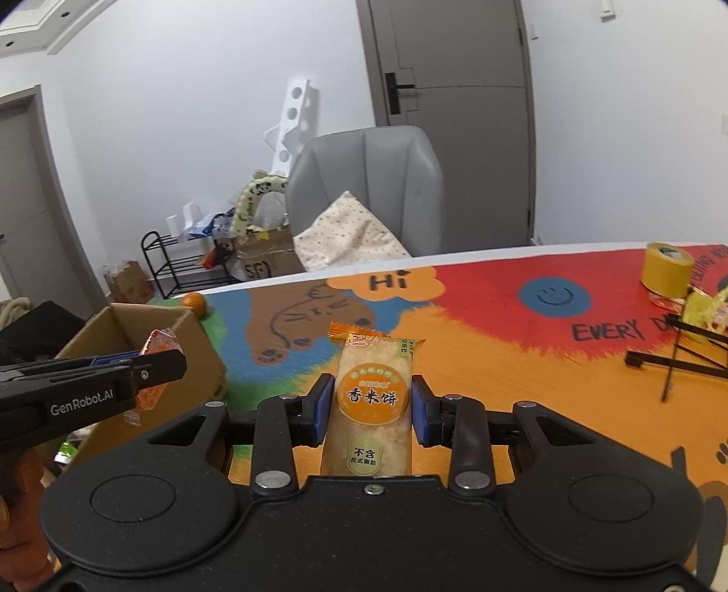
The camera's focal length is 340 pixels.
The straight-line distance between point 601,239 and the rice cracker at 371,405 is 135 centimeters.
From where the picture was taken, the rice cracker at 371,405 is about 12 centimeters away.
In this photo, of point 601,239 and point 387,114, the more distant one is point 387,114.
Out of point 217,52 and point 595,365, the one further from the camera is point 217,52.
